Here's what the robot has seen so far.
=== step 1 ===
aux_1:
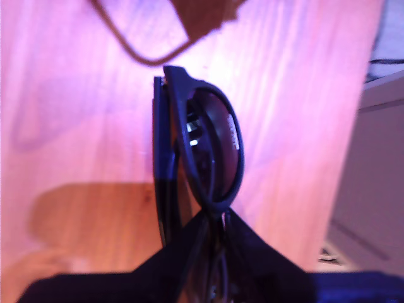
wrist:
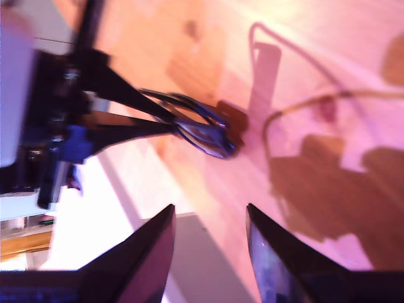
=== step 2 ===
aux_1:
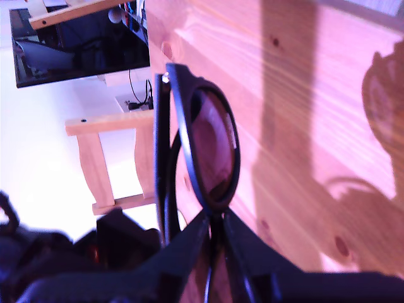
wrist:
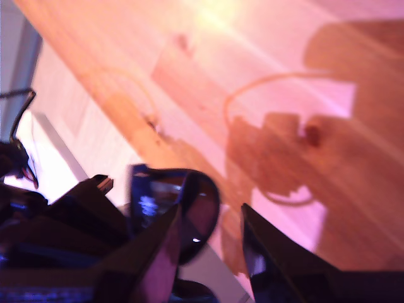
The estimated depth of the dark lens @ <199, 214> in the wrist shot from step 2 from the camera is 0.143 meters.
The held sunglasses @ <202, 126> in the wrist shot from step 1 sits 0.225 meters from the camera.
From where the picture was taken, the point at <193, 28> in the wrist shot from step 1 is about 0.268 meters away.
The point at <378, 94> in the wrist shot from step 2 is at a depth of 0.191 meters.
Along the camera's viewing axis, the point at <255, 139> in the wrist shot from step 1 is 0.217 meters out.
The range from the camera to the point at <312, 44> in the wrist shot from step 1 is 0.178 meters.
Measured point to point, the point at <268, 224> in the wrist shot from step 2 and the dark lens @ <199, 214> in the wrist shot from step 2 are 0.045 meters apart.
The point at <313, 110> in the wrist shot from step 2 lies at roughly 0.217 meters from the camera.
